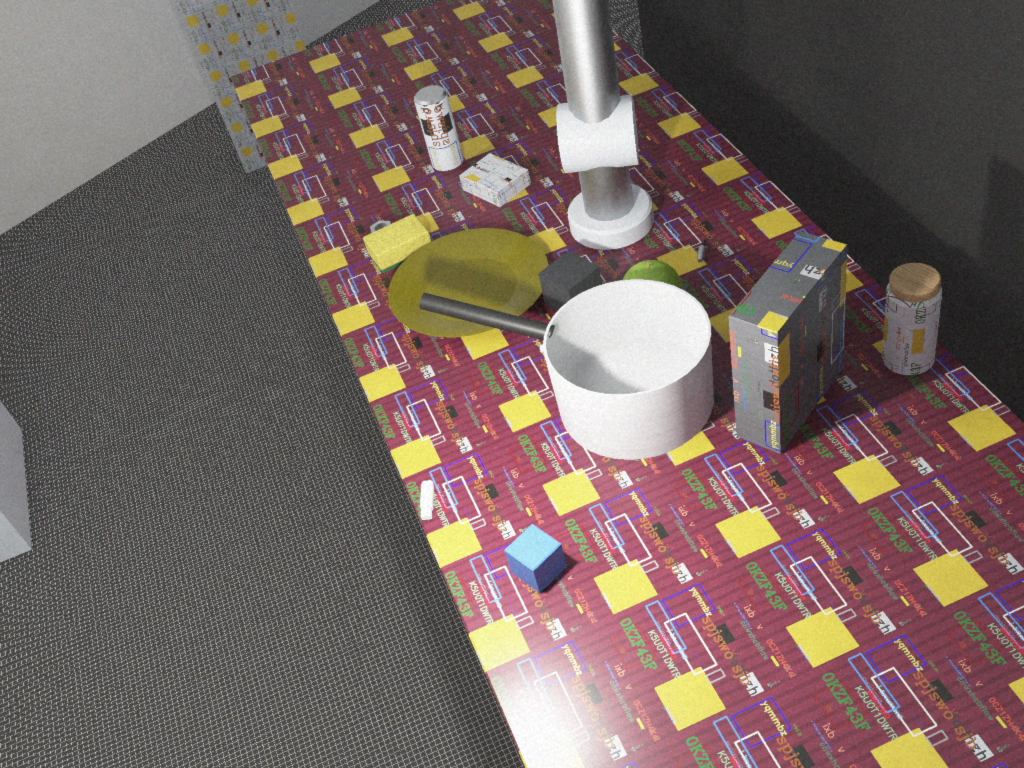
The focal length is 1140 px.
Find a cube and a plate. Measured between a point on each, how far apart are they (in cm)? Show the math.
Cube: at (567, 279), depth ~ 153.3 cm
Plate: at (467, 277), depth ~ 166.2 cm
Difference across the image ~ 14.1 cm
Depth difference = 166.2 - 153.3 = 12.9 cm
Distance = sqrt(difference across the image**2 + depth difference**2) = sqrt(14.1**2 + 12.9**2) = 19.1 cm
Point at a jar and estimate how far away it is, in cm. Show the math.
Pixel: (911, 318)
Edges: (885, 317), (938, 320)
Size in pixels = sqrt((938 - 885)**2 + (320 - 317)**2) = 53 px
Actual size ~ 5.9 cm
Depth = focal length * actual size / size in pixels = 1140 * 5.9 / 53 = 126.9 cm
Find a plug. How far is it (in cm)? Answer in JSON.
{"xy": [427, 499], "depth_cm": 136.9}
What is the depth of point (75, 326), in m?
2.975
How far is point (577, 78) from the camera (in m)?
1.503
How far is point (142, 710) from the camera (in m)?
2.115
